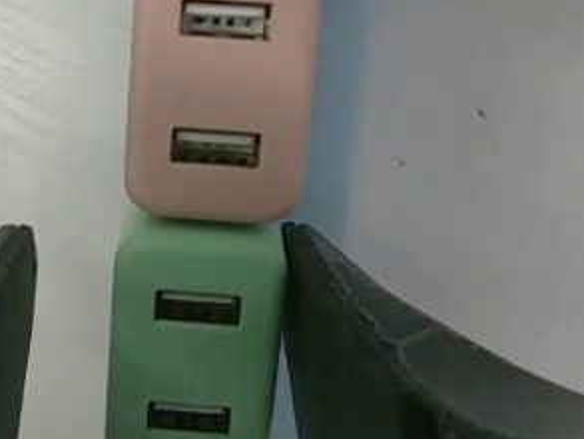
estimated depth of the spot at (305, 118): 0.12 meters
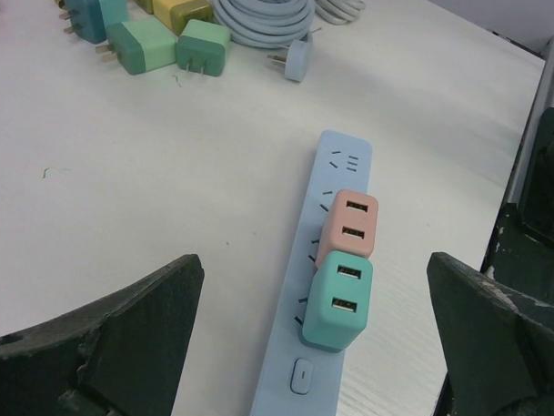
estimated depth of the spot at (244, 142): 0.33 meters
